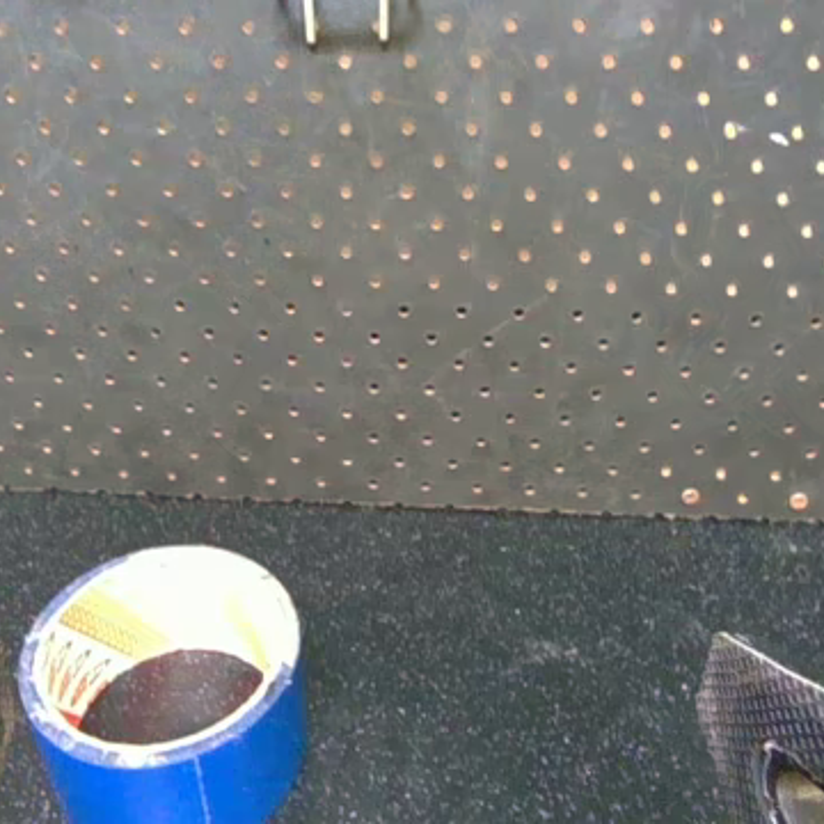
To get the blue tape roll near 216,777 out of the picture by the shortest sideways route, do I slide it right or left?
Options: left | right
left
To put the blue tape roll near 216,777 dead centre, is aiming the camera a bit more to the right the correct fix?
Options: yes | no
no
